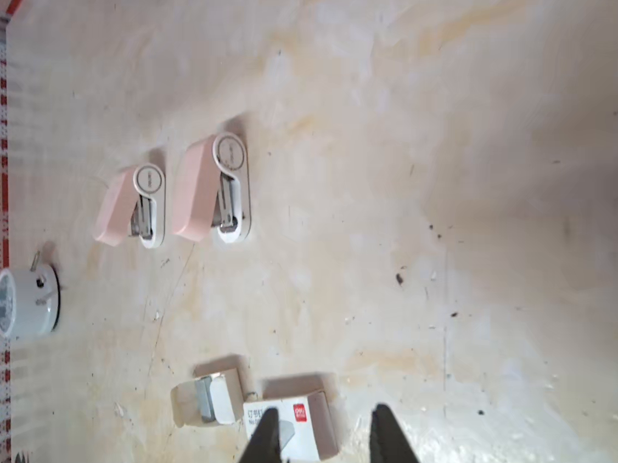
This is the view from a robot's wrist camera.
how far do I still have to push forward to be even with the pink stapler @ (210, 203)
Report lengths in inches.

Around 5.7 in forward.

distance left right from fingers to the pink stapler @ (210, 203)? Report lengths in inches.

Should be 2.6 in to the left.

